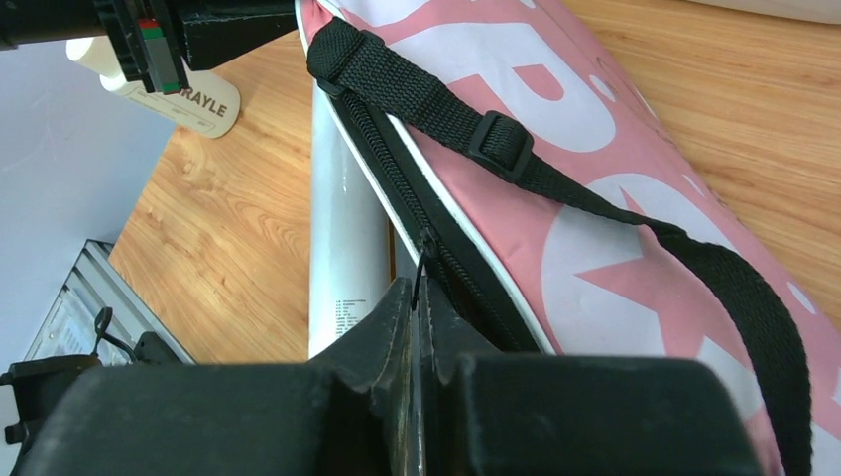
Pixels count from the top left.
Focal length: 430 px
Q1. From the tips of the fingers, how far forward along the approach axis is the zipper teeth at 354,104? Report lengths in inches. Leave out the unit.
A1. 1.9

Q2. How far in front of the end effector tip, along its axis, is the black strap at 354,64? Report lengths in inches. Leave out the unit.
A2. 2.2

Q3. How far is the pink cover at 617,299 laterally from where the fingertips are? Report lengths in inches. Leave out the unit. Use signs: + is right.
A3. 2.9

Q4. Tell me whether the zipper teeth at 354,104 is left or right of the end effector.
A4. left

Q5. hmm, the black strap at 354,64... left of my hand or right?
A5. left

